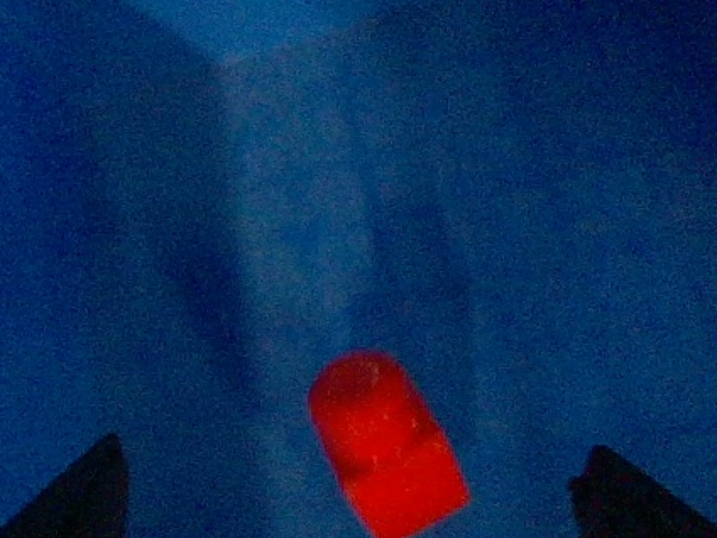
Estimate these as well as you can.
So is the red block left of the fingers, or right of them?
Right, no doubt.
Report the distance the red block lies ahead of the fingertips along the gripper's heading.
Estimated 5.1 centimeters.
